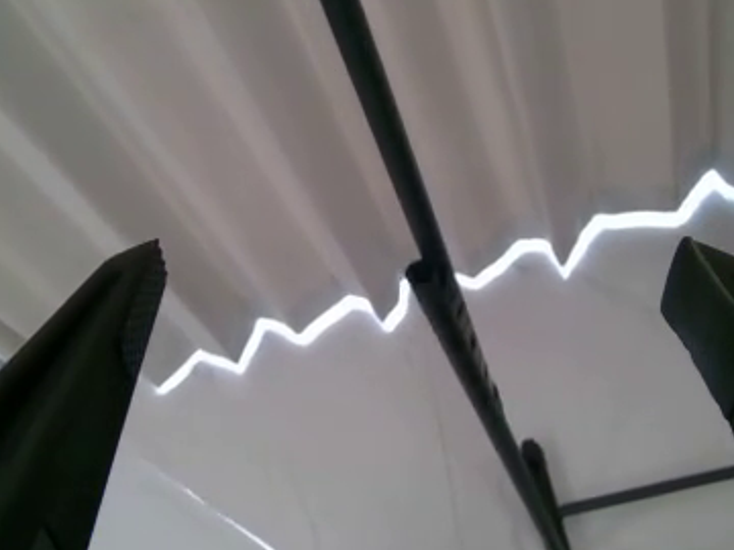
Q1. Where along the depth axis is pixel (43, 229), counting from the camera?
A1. ~117.8 centimeters

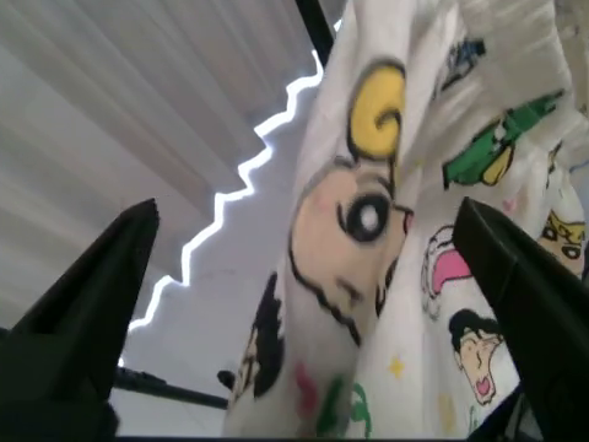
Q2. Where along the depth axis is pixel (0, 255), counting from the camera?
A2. ~99.2 centimeters

